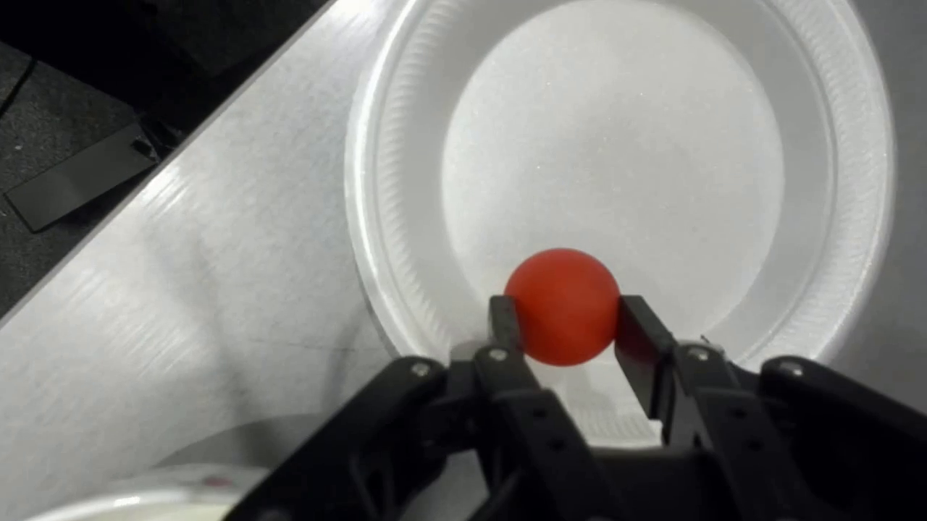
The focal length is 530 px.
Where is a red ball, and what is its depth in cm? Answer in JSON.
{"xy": [561, 303], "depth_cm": 15.9}
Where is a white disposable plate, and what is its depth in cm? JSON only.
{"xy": [615, 138], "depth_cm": 22.6}
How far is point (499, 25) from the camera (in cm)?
20.8
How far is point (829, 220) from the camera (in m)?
0.224
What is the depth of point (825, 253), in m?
0.224
